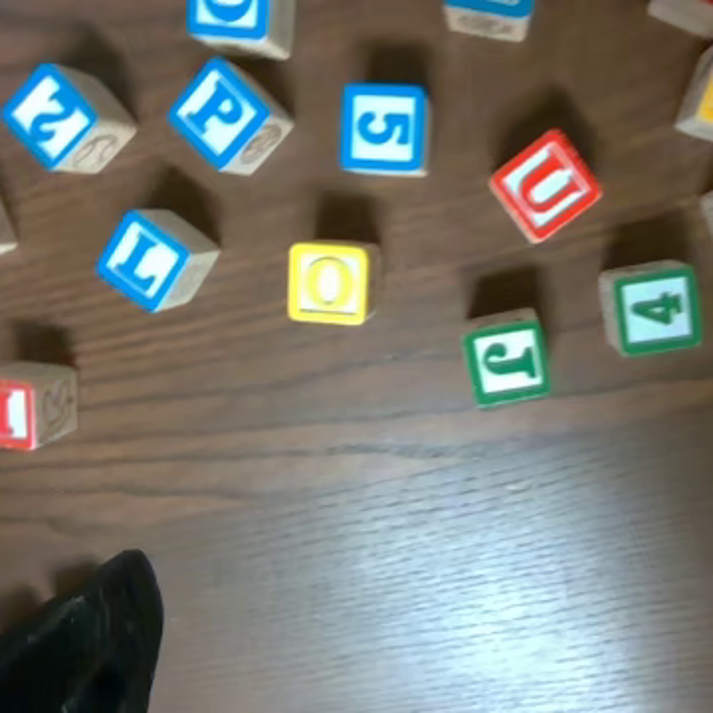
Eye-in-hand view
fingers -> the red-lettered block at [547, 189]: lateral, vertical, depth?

The red-lettered block at [547, 189] is 0.041m to the right, 0.028m up and 0.166m forward.

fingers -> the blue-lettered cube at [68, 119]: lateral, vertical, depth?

The blue-lettered cube at [68, 119] is 0.141m to the left, 0.051m up and 0.187m forward.

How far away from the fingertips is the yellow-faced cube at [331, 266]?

0.171m in a straight line.

